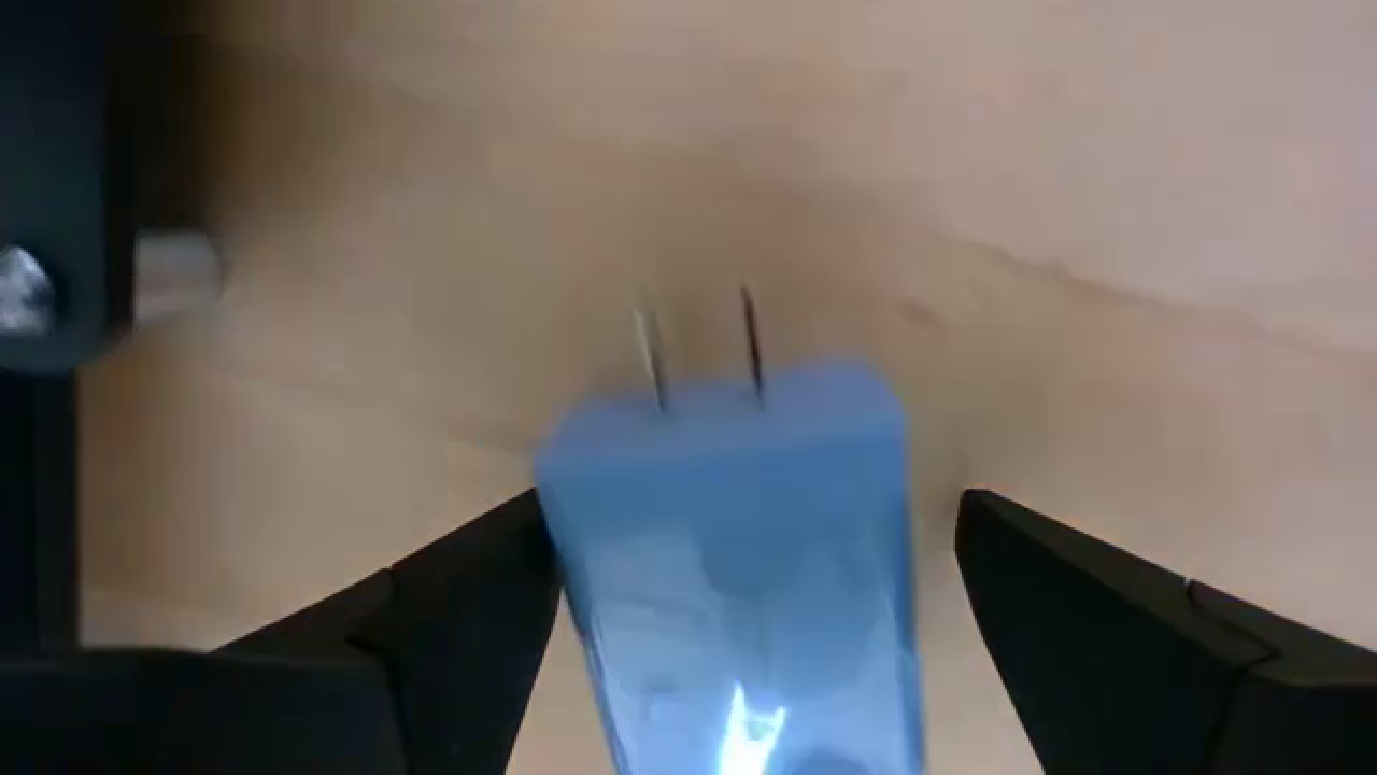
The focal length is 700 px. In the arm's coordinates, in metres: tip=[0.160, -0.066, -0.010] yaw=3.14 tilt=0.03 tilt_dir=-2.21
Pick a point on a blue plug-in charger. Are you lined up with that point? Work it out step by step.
Blue plug-in charger: at (732, 562)
Going straight down, the gripper lands at: (759, 515)
Offset right in the picture ≈ -0.005 m
Offset up in the picture ≈ 0.006 m, ignoring height (the point only appears below the landing spot because of the viewpoint)
Picture right, in the arm's axes = (cos(yaw), sin(yaw)) = (cos(3.14), sin(3.14)) = (-1.000, 0.002)
Picture up, in the arm's axes = (-sin(yaw), cos(yaw)) = (-0.002, -1.000)
Move = offset right × picture right + offset up × picture up = -0.005 × (-1.000, 0.002) + 0.006 × (-0.002, -1.000) = (0.005, -0.006) m
Goal = tip + move = (0.160, -0.066) + (0.005, -0.006) = (0.165, -0.072) m
Distance to move = √(0.005² + (-0.006)²) = 0.008 m
Lined up (within 0.02 m)? 0.008 < 0.02, so yes
